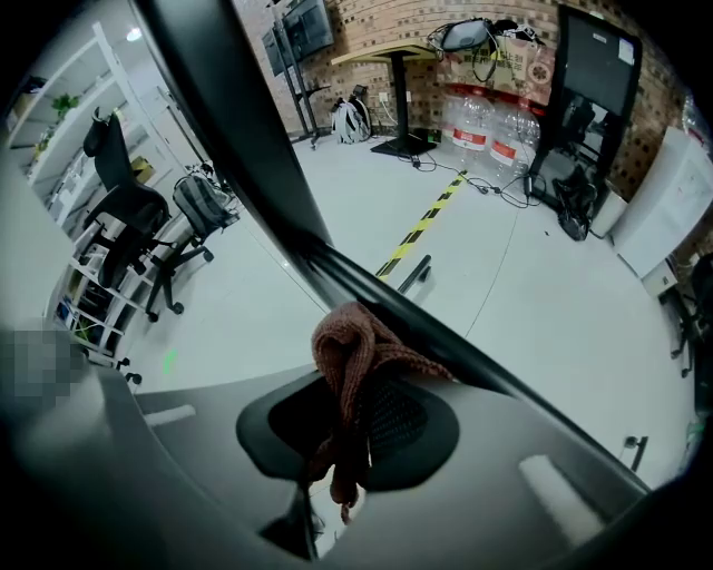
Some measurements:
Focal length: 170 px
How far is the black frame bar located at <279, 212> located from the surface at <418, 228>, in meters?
0.630 m
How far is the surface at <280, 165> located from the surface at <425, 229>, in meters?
0.633 m
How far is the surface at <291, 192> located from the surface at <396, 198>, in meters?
0.778 m
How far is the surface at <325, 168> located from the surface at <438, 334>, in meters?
1.367 m
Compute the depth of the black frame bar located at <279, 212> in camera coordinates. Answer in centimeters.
9.9 cm
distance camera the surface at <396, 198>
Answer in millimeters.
743 mm
